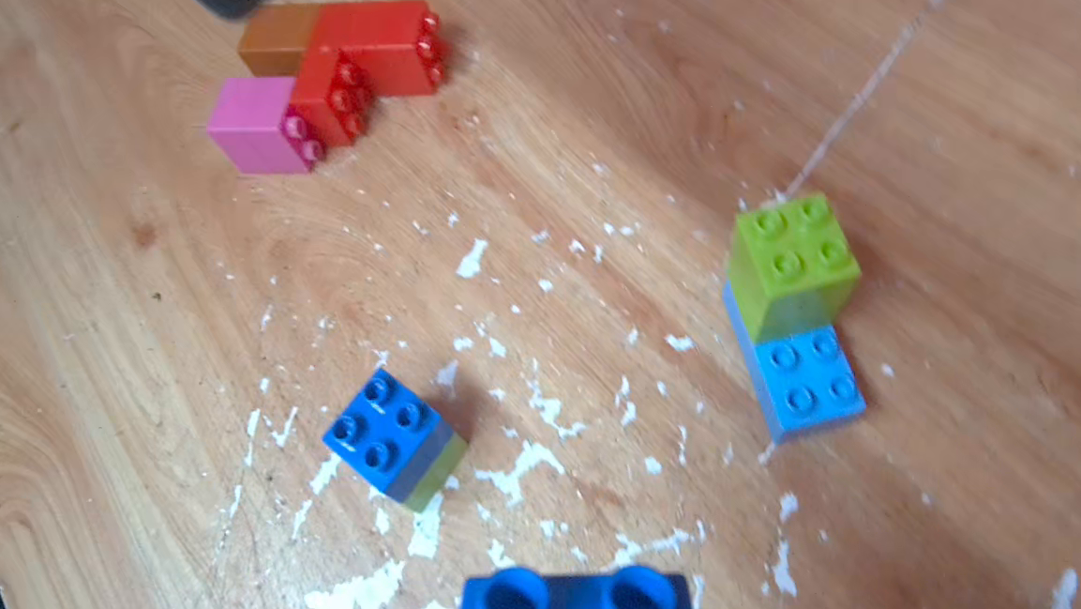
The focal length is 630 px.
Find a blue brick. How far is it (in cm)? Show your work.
Pixel: (805, 381)
Opposite edges: (748, 367), (837, 335)
Span in pixels = √((837 − 748)² + (367 − 335)²) = 95 px
True span ≈ 3.5 cm
Depth = focal length × true span ÷ span in pixels = 630 × 3.5 ÷ 95 = 23.2 cm
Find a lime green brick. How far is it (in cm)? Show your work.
Pixel: (793, 267)
Opposite edges: (776, 207), (810, 329)
Span in pixels = √((810 − 776)² + (329 − 207)²) = 127 px
True span ≈ 4.5 cm
Depth = focal length × true span ÷ span in pixels = 630 × 4.5 ÷ 127 = 22.3 cm
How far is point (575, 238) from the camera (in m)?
0.293
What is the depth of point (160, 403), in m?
0.284
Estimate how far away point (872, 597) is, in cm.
22.0
